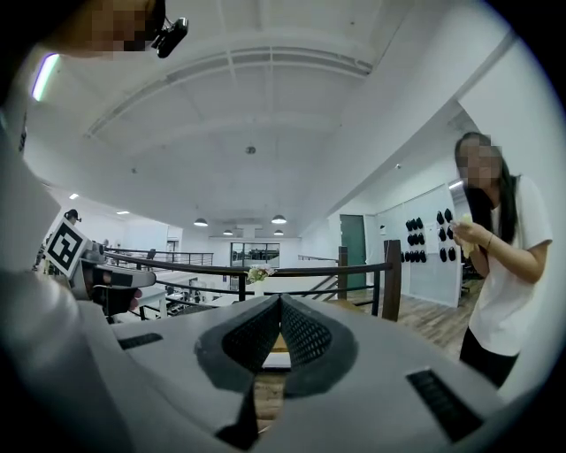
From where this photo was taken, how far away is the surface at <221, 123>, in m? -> It's roughly 2.081 m from the lens.
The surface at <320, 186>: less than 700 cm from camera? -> Yes.
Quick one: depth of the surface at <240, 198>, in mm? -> Roughly 5045 mm.
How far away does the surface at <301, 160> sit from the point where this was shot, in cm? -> Depth: 326.1 cm.
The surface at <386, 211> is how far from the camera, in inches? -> It's about 129.6 in away.
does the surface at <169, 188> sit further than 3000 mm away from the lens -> Yes.
